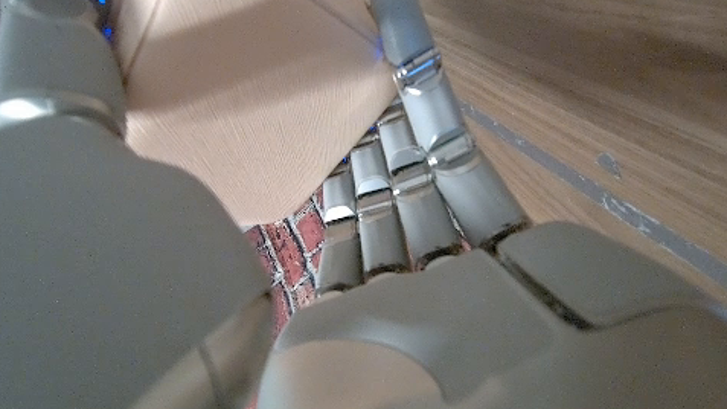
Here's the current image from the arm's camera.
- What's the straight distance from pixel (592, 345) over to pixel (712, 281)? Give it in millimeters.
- about 230 mm
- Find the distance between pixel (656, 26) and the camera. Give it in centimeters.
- about 16.0 cm
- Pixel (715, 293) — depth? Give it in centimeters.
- about 21.5 cm
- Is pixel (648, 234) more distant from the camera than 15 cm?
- yes
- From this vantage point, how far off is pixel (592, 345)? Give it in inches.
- about 2.1 in
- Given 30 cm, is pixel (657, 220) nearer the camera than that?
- yes
